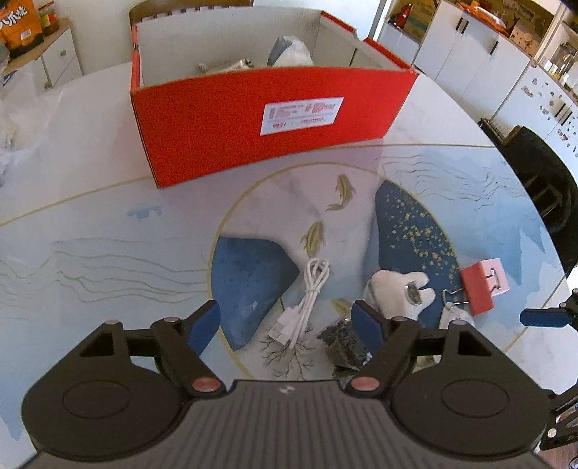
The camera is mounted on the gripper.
**Depth reading at the point at [408, 45]?**
1960 mm

**At what distance from the camera does the point at [326, 79] appear?**
199 mm

**the point at [366, 13] further than 410 mm from cam**
yes

**How far from the point at [408, 45] is the point at [396, 96]?**
2692 mm

**Nearer to camera: the point at [169, 333], or the point at [64, 283]?**
the point at [169, 333]

**What's the depth of the point at [370, 208] in this frame?**
265 mm

**How far is the point at [366, 13] located from the point at [169, 333]?**
1398 mm

